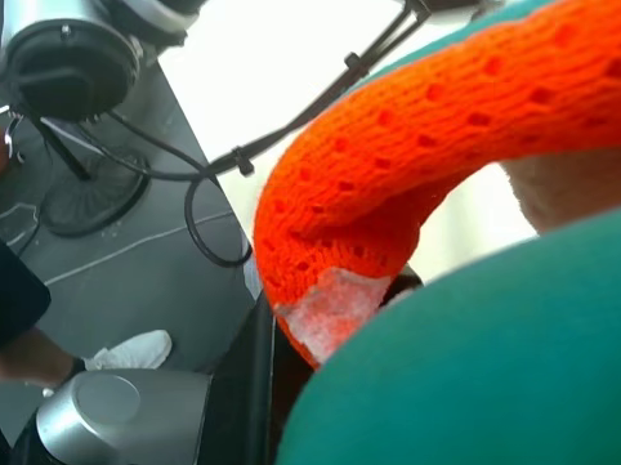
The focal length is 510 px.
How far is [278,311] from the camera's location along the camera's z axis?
2.52 inches

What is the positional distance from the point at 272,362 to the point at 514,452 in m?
0.028

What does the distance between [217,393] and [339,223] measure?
0.027 metres

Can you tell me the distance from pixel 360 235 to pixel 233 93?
448 mm

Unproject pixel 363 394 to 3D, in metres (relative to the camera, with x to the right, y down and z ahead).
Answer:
(0.005, 0.017, 0.052)

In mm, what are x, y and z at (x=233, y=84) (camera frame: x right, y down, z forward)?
(-75, -144, 492)

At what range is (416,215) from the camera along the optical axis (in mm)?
64

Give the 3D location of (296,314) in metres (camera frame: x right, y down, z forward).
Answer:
(-0.002, 0.010, 0.063)

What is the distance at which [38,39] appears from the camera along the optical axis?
9.25 inches

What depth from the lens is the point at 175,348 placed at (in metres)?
1.126

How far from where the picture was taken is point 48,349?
0.972 m

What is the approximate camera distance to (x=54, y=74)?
247 mm

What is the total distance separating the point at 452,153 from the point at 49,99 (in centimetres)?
25.9

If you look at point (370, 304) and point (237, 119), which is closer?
point (370, 304)

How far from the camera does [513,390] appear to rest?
47 millimetres

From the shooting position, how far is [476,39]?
0.173 feet

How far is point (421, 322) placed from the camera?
5.3cm

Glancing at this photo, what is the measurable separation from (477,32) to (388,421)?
0.135 feet

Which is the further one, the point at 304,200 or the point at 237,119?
the point at 237,119

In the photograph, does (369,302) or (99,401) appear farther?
(99,401)

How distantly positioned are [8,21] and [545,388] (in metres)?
0.280
